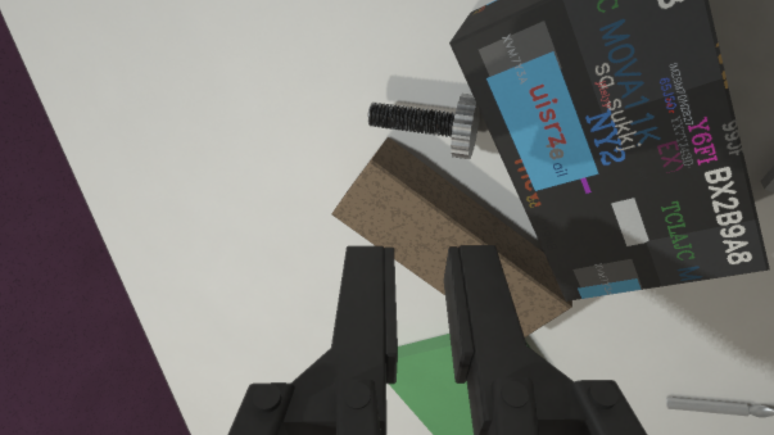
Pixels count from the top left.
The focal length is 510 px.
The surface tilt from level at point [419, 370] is 0 degrees.
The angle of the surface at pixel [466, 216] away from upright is 0 degrees.
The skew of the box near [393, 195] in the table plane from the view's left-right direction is 32 degrees.
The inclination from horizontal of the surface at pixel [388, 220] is 0 degrees.
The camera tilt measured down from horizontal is 50 degrees.
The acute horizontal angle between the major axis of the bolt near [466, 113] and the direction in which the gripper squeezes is 1 degree.
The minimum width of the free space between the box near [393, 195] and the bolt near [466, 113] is 0.7 cm.
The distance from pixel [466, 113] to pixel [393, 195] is 3.7 cm.
